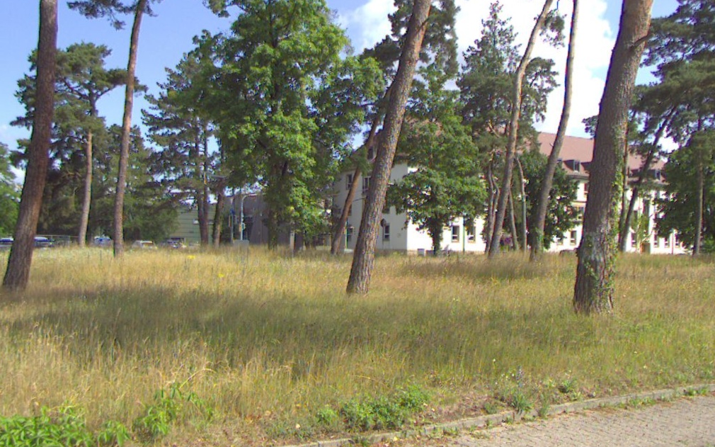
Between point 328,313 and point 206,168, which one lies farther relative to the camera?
point 206,168

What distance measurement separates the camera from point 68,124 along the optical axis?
126 feet

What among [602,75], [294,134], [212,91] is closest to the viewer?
[602,75]

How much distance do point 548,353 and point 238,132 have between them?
3484 cm

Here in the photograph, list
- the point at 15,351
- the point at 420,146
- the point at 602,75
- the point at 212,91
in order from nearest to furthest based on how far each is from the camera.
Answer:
the point at 15,351, the point at 602,75, the point at 212,91, the point at 420,146

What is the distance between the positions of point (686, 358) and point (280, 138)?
32946 mm

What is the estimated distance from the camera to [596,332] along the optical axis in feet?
31.9

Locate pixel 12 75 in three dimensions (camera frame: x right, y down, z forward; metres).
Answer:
(-20.80, -8.61, 40.06)

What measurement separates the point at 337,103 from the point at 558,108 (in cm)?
1371

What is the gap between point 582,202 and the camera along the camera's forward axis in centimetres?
1150

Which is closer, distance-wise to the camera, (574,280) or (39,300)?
(39,300)

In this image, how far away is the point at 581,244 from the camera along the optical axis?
1143 centimetres

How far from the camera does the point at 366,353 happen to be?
22.0 feet

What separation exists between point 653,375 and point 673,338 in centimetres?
178

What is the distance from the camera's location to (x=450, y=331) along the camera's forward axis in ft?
29.7

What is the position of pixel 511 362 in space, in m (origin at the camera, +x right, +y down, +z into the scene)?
(1.34, 1.19, 6.38)

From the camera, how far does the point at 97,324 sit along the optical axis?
780cm

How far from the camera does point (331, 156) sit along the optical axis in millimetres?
43371

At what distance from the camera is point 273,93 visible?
41.1 m

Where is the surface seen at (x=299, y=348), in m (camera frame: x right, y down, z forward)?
(-0.57, 1.16, 6.71)

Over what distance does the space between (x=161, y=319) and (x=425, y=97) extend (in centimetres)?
4306

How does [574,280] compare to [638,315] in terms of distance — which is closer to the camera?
[638,315]

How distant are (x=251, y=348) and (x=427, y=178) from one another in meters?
40.0
